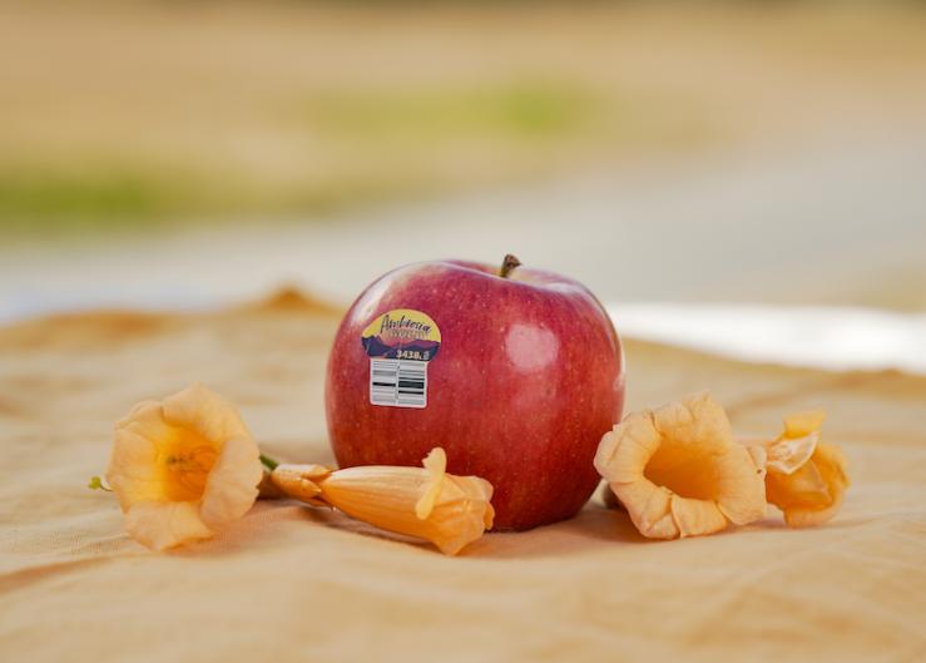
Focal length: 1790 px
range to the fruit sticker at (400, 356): 0.48 meters.
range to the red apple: 0.47 meters.
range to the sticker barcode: 0.48 meters.
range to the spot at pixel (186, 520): 0.44 meters.
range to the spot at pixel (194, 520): 0.45 meters.
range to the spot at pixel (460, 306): 0.48 meters.
